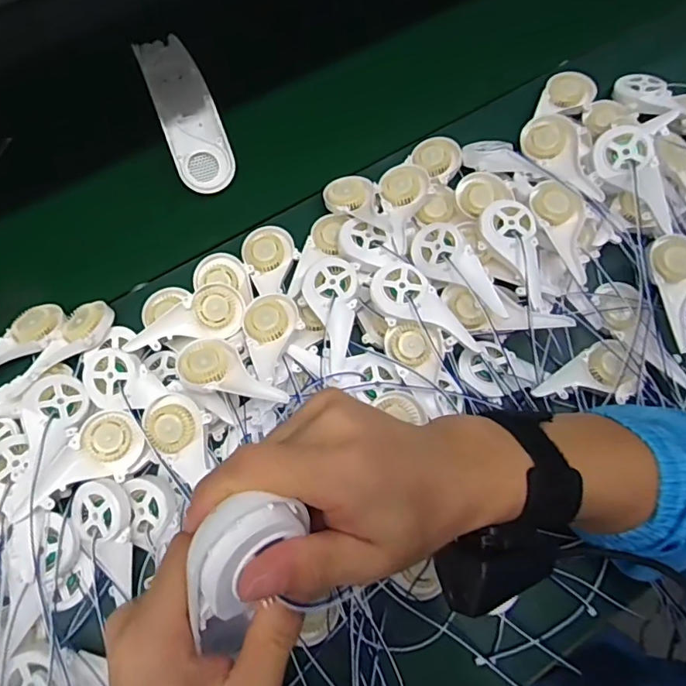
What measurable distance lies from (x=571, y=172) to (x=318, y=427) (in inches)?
13.68

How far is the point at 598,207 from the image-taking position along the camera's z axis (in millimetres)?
429

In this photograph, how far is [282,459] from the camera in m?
0.207

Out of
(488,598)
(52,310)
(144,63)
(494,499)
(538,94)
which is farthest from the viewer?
(538,94)

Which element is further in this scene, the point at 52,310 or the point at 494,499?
the point at 52,310

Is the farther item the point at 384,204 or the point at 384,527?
the point at 384,204

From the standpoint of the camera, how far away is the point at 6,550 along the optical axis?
0.336 meters

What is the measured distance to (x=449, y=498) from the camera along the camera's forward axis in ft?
0.799

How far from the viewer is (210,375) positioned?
37.3 cm

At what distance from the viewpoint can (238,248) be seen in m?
0.434

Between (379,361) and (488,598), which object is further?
(379,361)

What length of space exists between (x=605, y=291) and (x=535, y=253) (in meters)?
0.066

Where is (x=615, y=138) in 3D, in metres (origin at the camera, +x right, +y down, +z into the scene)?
(0.217, -0.165, 0.424)

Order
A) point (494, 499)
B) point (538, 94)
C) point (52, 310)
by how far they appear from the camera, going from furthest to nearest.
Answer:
1. point (538, 94)
2. point (52, 310)
3. point (494, 499)

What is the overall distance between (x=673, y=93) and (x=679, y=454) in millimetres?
372

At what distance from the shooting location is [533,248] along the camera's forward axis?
1.376 ft

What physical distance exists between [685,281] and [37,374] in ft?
1.646

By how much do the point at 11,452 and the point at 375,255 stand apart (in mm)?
303

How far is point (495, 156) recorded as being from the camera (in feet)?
1.485

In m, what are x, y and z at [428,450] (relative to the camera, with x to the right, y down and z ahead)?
(0.039, 0.049, 0.252)

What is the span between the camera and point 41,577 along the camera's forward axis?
1.076ft

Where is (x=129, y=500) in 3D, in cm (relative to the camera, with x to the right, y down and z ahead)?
(-14.6, 10.6, 35.3)

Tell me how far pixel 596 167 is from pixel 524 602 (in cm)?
33.6
